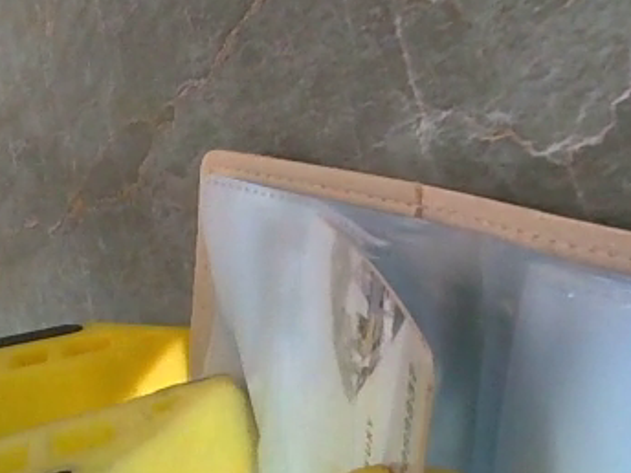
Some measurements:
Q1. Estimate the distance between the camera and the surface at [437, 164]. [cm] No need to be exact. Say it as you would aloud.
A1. eleven centimetres

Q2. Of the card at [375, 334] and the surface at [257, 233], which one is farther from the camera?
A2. the surface at [257, 233]

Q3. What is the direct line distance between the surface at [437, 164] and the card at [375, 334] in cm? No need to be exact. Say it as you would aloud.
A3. three centimetres

